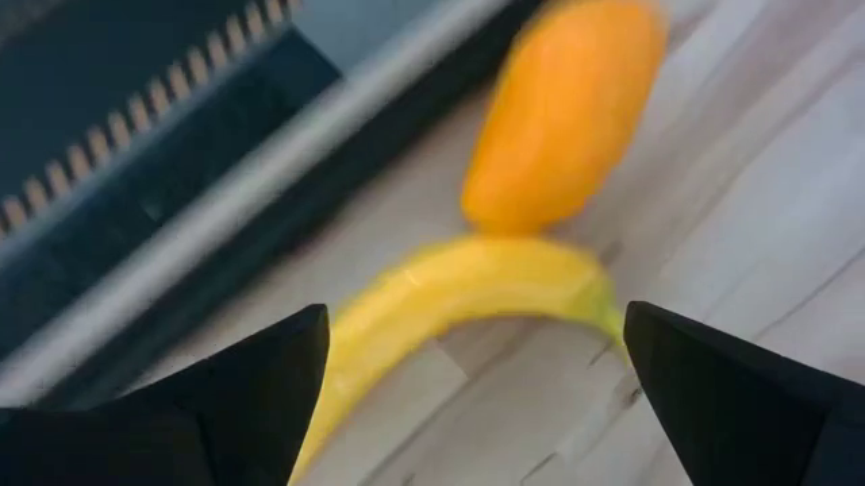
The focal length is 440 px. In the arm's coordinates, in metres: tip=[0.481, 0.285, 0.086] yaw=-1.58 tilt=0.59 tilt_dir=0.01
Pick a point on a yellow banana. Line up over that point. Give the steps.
Yellow banana: pixel (453, 289)
Going straight down, the gripper lands at: (462, 337)
Gap right in the image ≈ -0.005 m
Gap up in the image ≈ 0.016 m
Image right, in the arm's axes = (cos(yaw), sin(yaw)) = (cos(-1.58), sin(-1.58)) = (-0.009, -1.000)
Image up, in the arm's axes = (-sin(yaw), cos(yaw)) = (1.000, -0.009)
Move = gap right * image right + gap up * image up = -0.005 * (-0.009, -1.000) + 0.016 * (1.000, -0.009) = (0.016, 0.005) m
Goal = tip + move = (0.481, 0.285) + (0.016, 0.005) = (0.497, 0.290) m
Distance to move = sqrt(0.016^2 + 0.005^2) = 0.017 m
Lined up before moving (within 0.02 m)? 0.017 < 0.02, so yes
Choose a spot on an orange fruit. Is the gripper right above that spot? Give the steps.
Orange fruit: pixel (568, 108)
Going straight down, the gripper lands at: (462, 337)
Gap right in the image ≈ 0.038 m
Gap up in the image ≈ 0.082 m
Image right, in the arm's axes = (cos(yaw), sin(yaw)) = (cos(-1.58), sin(-1.58)) = (-0.009, -1.000)
Image up, in the arm's axes = (-sin(yaw), cos(yaw)) = (1.000, -0.009)
Move = gap right * image right + gap up * image up = 0.038 * (-0.009, -1.000) + 0.082 * (1.000, -0.009) = (0.082, -0.039) m
Goal = tip + move = (0.481, 0.285) + (0.082, -0.039) = (0.563, 0.246) m
Distance to move = sqrt(0.082^2 + (-0.039)^2) = 0.091 m
Lined up (within 0.02 m)? 0.091 >= 0.02, so no
